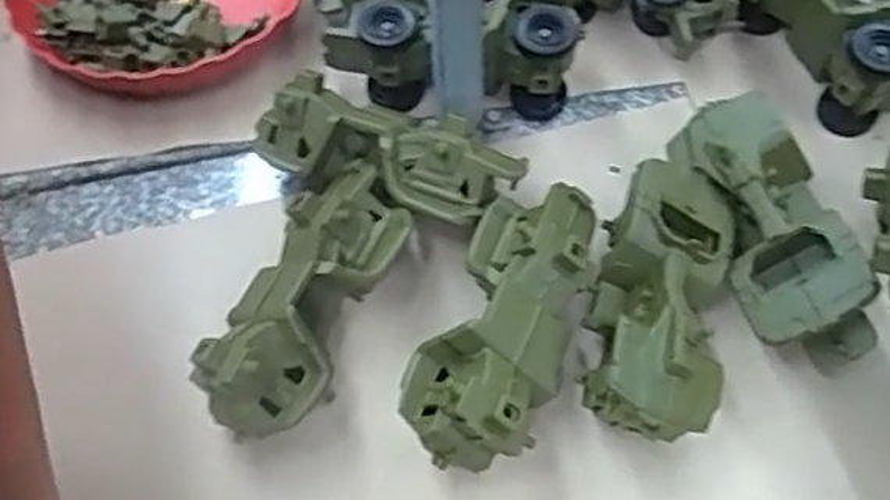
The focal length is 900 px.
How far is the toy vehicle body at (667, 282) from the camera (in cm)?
56.3
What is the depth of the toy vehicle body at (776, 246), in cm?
58.7
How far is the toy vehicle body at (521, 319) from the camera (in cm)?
55.9
